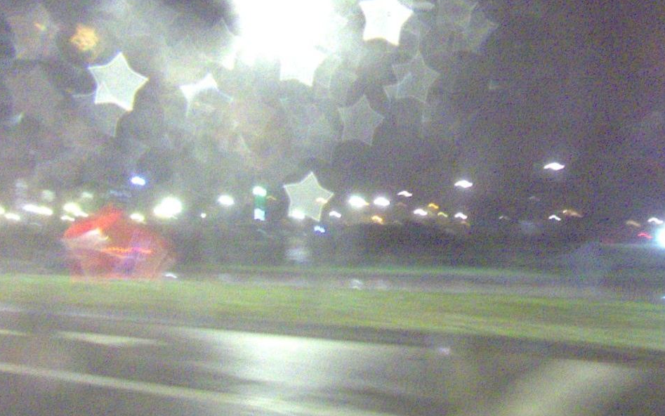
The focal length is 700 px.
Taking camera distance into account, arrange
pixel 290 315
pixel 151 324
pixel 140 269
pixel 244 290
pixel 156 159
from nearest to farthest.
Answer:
1. pixel 290 315
2. pixel 151 324
3. pixel 244 290
4. pixel 140 269
5. pixel 156 159

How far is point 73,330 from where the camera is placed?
10.4 metres

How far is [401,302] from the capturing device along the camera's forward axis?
39.2 feet

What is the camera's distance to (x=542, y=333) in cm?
813

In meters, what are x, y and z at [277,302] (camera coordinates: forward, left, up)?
(12.44, 0.98, -1.62)

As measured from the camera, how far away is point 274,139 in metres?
29.4

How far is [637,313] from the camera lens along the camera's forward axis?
9.86 m

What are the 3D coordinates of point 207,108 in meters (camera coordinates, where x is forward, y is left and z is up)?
(29.94, 5.29, 4.09)

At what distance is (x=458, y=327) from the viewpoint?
8644 millimetres

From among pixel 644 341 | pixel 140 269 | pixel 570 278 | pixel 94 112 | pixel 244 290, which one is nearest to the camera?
pixel 94 112

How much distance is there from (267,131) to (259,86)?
207cm

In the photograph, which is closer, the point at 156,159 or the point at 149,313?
the point at 149,313

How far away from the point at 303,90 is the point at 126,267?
9.88m

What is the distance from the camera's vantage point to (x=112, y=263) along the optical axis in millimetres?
28443

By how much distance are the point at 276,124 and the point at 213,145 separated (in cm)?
330

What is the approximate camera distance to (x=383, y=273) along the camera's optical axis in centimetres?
2746

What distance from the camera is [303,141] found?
1113 inches

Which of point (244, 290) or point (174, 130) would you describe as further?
point (174, 130)

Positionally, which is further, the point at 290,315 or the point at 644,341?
the point at 290,315

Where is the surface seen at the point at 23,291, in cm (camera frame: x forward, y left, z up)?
(1587, 690, -181)

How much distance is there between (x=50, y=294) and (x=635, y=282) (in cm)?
1597

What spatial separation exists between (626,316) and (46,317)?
923cm

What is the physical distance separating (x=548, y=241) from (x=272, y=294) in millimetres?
51000
